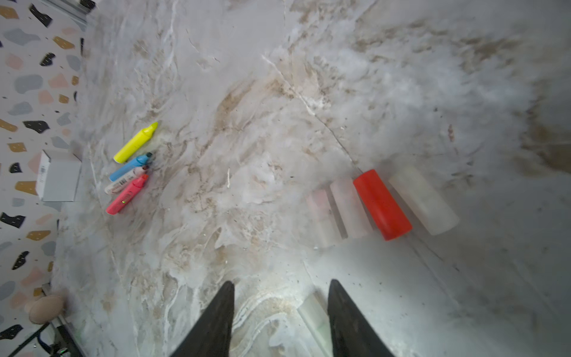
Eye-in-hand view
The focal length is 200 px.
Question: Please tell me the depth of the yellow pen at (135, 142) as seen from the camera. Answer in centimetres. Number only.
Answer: 30.0

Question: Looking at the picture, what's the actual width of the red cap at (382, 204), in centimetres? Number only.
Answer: 1.5

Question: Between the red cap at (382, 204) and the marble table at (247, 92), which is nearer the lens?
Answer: red cap

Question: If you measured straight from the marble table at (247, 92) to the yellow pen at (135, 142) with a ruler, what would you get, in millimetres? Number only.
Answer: 212

